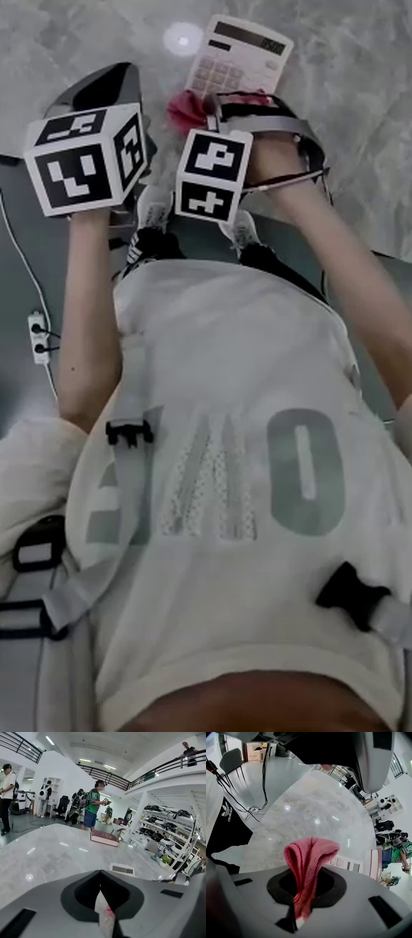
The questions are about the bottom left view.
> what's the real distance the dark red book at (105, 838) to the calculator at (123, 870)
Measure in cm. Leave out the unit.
28.0
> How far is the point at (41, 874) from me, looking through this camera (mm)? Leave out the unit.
148
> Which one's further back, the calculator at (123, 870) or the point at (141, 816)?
point at (141, 816)
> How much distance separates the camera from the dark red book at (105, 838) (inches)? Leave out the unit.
19.7
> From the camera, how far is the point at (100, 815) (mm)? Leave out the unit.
5397
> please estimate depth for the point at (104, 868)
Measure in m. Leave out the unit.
0.283
